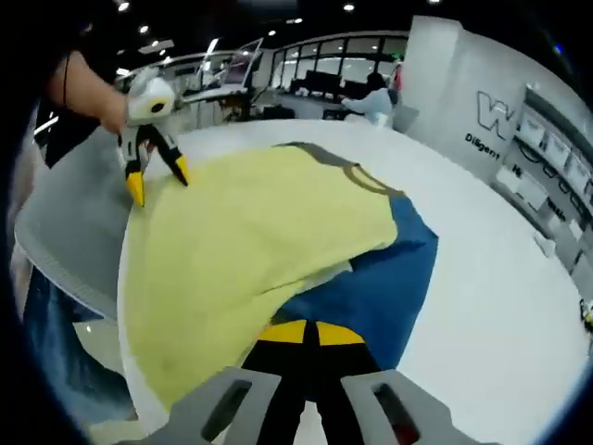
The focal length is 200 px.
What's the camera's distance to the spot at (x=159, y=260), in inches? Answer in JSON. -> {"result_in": 6.6}
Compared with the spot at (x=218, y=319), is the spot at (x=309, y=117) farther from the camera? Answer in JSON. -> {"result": true}
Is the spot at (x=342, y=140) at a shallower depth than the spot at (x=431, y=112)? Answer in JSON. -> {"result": true}
